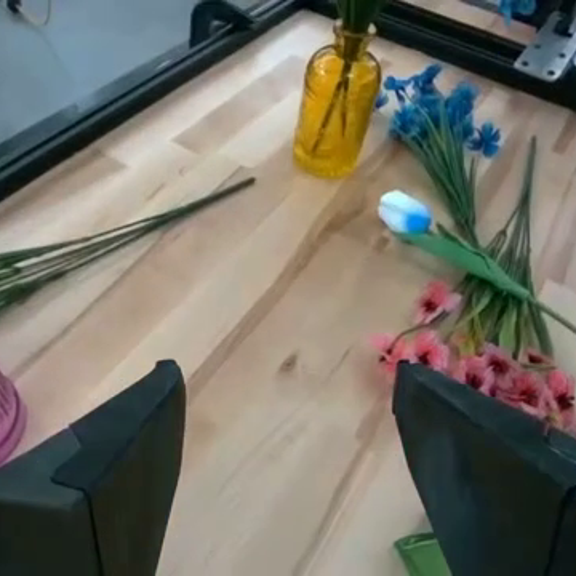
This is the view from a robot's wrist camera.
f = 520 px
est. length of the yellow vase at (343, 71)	0.125 meters
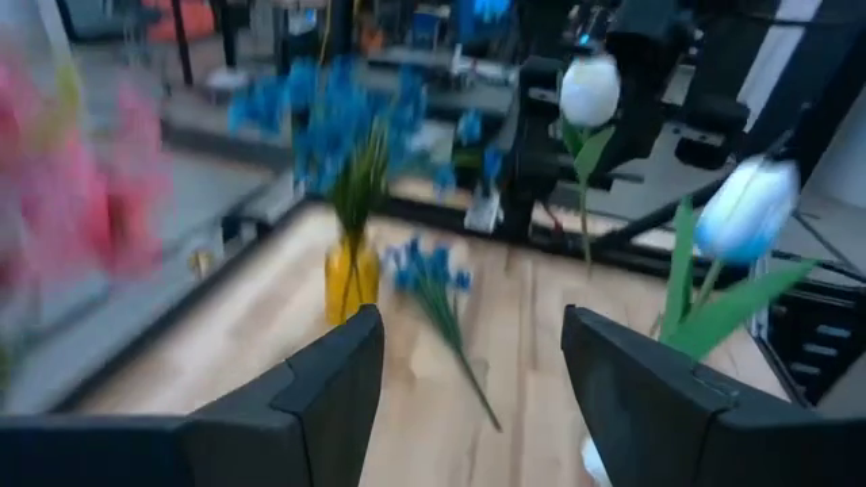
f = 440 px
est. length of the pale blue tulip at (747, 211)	0.050 meters
